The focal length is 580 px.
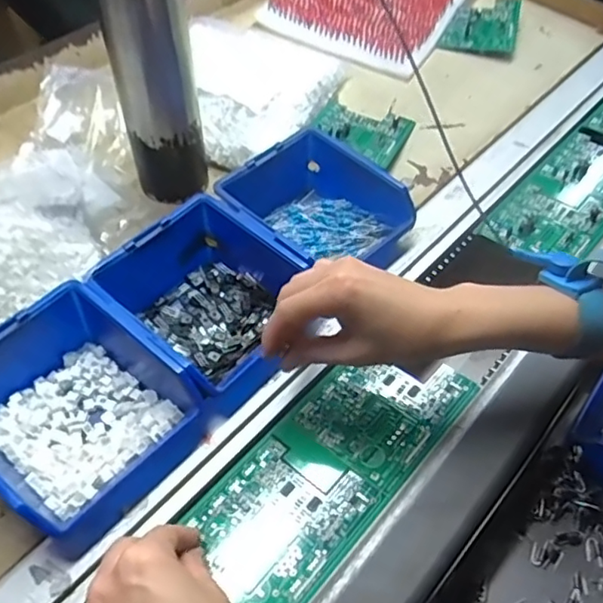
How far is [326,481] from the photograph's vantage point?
0.38m

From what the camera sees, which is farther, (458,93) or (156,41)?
(458,93)

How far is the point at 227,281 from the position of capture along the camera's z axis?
0.48 meters

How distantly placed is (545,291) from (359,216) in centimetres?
20.6

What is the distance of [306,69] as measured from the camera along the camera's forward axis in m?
0.64

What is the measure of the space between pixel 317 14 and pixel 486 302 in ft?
1.78

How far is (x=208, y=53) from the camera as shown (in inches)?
26.09

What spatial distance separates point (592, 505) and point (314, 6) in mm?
656

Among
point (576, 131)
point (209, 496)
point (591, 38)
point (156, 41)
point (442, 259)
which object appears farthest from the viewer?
point (591, 38)

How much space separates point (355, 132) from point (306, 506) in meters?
0.38

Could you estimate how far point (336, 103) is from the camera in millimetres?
636

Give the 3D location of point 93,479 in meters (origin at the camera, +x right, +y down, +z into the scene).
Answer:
(-0.128, 0.112, 0.369)

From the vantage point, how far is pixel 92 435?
1.314ft

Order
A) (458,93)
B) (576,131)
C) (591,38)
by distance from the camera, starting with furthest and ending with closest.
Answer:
(591,38) → (458,93) → (576,131)

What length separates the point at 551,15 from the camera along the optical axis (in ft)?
2.47

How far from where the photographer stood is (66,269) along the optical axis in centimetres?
46.8

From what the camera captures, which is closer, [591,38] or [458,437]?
[458,437]

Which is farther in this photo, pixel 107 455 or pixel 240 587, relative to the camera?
pixel 107 455

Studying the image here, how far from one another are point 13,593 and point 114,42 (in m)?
0.37

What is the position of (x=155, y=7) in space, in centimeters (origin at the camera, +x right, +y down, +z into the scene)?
(-10.2, -20.8, 43.1)

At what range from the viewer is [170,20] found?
0.45 m

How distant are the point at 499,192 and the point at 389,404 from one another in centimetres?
25.5

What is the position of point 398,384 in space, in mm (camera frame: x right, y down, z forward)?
(72, 62, 423)
